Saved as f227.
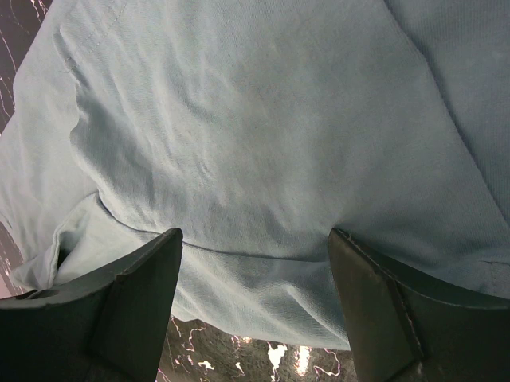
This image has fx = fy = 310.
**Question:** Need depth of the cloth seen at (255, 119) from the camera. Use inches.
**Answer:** 5.7 in

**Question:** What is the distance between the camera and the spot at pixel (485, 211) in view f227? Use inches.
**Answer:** 4.1 in

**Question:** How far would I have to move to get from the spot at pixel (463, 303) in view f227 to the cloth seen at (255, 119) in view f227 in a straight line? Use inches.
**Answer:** 4.3 in

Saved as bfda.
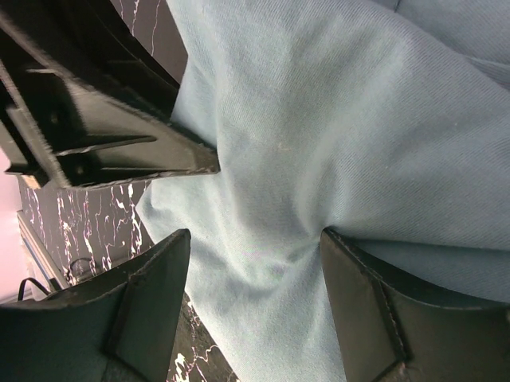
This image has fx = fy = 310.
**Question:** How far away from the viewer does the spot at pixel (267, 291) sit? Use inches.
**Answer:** 6.4 in

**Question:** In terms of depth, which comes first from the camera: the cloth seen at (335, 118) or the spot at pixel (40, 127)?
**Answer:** the cloth seen at (335, 118)

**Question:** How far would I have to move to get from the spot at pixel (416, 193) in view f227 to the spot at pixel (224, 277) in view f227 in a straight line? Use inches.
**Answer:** 4.2 in

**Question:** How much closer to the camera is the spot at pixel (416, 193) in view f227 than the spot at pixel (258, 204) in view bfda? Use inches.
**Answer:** 1.2 in

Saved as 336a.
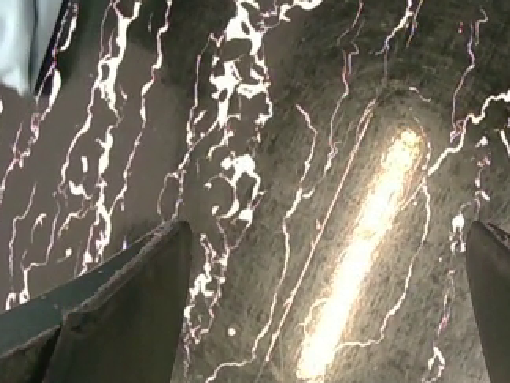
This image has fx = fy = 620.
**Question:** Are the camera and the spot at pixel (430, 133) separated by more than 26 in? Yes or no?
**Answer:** no

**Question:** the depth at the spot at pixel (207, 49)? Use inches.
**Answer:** 15.2 in

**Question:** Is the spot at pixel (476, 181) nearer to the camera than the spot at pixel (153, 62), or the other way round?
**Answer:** the spot at pixel (476, 181)

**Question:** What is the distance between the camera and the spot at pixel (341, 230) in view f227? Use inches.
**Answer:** 5.5 in

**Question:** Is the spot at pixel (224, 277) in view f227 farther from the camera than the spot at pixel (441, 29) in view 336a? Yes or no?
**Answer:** no

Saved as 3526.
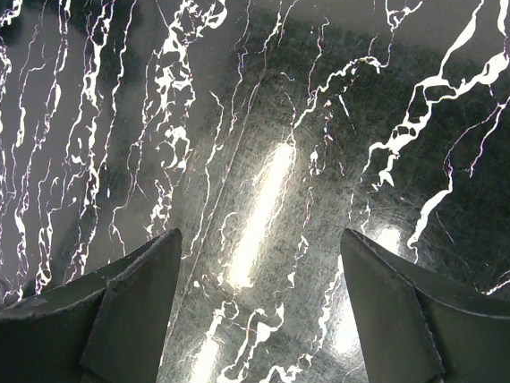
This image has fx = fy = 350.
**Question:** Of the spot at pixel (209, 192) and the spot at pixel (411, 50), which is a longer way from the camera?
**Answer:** the spot at pixel (209, 192)

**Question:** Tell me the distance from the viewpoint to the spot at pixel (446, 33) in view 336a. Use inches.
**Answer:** 11.6 in

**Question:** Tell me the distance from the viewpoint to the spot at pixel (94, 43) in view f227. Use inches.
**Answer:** 7.2 in

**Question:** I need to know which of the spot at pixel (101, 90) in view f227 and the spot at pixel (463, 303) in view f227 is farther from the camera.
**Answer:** the spot at pixel (101, 90) in view f227

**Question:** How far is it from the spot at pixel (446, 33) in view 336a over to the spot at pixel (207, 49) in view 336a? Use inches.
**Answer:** 6.1 in

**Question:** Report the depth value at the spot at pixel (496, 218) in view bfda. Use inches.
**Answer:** 4.0 in

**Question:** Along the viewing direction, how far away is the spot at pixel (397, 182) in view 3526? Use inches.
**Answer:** 9.9 in

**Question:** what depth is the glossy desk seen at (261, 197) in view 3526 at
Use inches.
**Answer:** 12.0 in

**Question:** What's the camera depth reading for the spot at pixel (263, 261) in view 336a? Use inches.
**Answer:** 14.7 in

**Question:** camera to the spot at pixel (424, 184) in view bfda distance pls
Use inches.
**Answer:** 4.2 in

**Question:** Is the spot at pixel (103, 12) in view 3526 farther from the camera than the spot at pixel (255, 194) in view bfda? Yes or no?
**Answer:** yes

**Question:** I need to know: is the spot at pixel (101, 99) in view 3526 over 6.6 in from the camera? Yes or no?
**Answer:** yes

